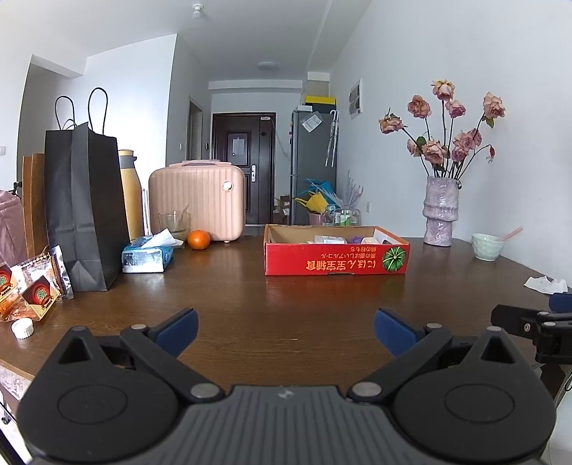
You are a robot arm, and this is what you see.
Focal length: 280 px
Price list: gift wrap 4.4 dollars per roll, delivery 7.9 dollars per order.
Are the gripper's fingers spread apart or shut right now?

The gripper is open, with its fingers spread apart.

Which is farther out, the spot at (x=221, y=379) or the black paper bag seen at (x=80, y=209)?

the black paper bag seen at (x=80, y=209)

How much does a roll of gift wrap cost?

A roll of gift wrap costs 4.4 dollars.

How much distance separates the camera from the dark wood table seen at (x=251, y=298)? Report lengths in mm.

about 473 mm

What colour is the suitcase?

The suitcase is pale pink.

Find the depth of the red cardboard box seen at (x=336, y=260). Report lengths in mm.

about 580 mm

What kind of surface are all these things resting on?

They are resting on a dark brown wooden-looking tabletop.

